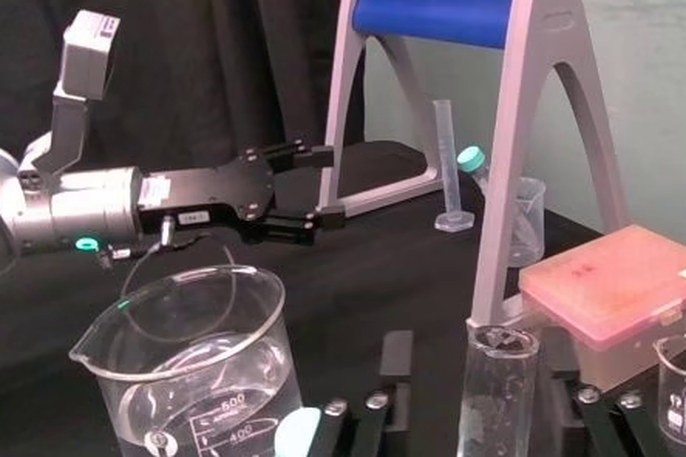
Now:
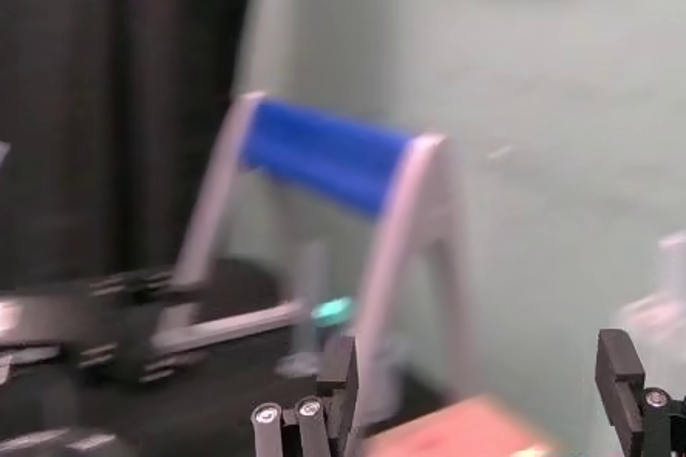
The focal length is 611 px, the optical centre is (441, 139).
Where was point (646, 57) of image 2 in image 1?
out of view
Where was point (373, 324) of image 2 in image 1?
[506, 146]
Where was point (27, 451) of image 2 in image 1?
[204, 280]
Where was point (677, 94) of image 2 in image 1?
out of view
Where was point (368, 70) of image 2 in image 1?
out of view
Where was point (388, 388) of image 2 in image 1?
[531, 229]
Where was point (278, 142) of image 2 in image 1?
[388, 0]
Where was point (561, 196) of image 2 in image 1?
out of view
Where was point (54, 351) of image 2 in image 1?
[217, 211]
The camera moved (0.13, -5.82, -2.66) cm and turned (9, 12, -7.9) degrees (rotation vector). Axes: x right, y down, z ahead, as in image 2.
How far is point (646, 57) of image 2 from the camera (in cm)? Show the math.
In image 1: out of view, so can't triangulate
Depth by eye: about 73.1 cm
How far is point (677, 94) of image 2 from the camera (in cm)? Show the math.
In image 1: out of view, so can't triangulate
Depth by eye: about 70.2 cm
